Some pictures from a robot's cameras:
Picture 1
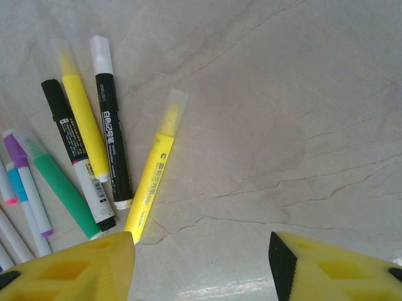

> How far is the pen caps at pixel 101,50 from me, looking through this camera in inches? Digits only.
8.0
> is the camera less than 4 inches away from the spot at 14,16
No
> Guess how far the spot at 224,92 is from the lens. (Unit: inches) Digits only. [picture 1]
7.3
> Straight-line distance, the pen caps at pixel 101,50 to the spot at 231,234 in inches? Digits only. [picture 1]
7.2
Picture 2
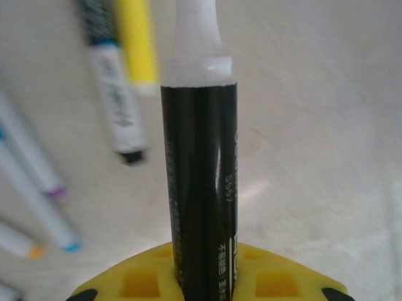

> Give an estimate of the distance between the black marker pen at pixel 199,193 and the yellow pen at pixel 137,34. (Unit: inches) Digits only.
4.7
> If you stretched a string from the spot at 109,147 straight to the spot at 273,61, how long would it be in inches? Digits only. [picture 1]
5.6
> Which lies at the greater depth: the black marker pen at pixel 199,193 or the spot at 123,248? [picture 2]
spot at 123,248
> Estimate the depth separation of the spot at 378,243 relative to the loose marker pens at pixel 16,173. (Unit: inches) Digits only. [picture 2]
4.5
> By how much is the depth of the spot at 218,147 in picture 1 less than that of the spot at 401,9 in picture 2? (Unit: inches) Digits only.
1.4
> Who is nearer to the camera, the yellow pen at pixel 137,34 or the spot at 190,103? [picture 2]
spot at 190,103
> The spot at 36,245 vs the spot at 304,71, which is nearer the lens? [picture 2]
spot at 36,245
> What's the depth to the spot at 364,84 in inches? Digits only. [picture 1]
6.1
